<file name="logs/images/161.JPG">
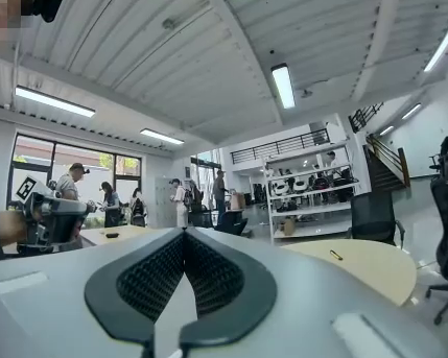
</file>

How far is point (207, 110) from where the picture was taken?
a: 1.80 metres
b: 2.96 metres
b
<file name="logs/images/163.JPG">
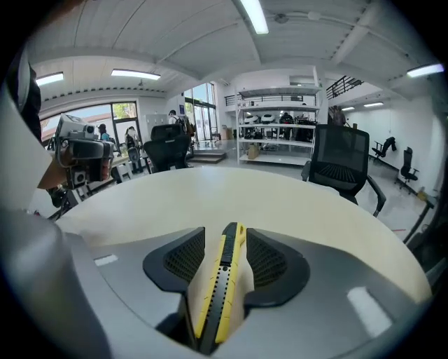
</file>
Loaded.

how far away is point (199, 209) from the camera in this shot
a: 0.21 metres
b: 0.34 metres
a
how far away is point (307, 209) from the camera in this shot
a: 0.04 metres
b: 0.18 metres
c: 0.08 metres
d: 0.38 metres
b
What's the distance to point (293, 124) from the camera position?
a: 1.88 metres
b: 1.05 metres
a
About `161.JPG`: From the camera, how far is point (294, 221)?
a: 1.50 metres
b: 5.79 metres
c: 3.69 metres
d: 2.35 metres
c
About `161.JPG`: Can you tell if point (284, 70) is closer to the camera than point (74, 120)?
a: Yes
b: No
a
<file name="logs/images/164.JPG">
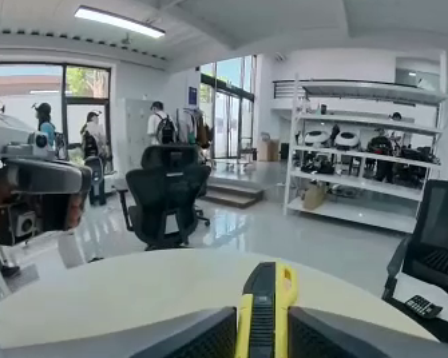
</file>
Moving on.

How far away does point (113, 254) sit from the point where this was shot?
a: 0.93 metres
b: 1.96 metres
b
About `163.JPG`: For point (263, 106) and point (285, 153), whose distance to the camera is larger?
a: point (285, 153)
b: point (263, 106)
a
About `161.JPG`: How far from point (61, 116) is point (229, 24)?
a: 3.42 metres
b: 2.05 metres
a
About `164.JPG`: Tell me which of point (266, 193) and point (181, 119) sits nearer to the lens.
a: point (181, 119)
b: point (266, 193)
b
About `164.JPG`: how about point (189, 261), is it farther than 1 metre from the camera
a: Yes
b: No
b
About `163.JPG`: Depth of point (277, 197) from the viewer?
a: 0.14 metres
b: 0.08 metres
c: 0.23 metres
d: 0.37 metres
c
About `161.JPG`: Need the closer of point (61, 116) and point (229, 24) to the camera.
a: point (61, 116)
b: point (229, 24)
b
